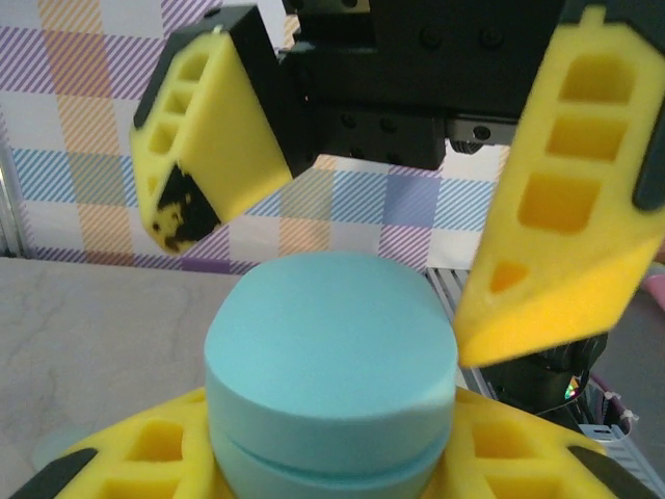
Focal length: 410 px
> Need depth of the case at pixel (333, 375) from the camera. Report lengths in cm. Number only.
6
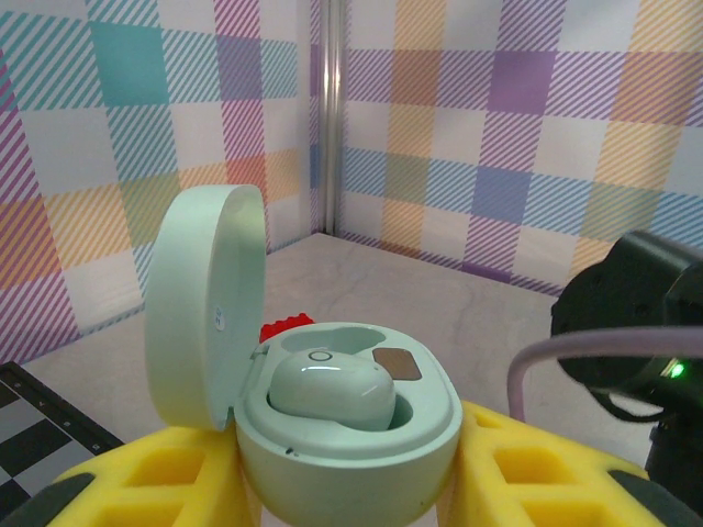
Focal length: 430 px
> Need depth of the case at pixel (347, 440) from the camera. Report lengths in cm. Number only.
6
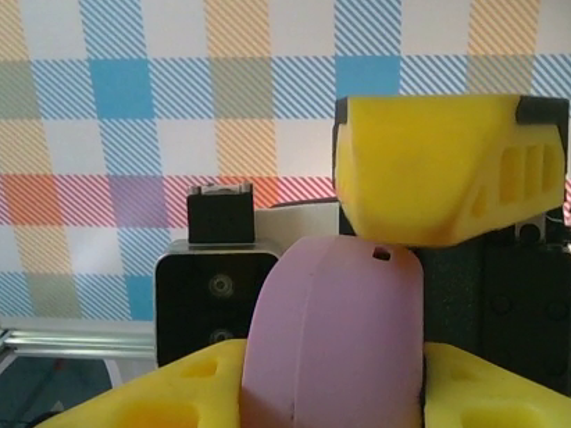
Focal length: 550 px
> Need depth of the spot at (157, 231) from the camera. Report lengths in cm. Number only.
88
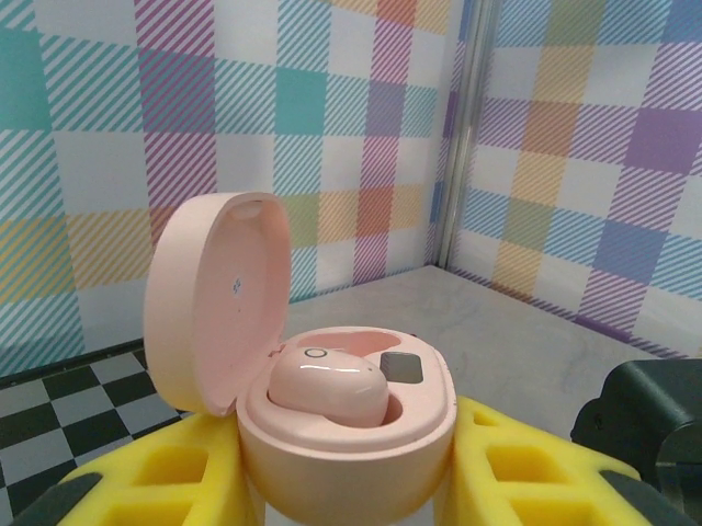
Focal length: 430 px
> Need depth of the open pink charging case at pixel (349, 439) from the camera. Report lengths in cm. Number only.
6
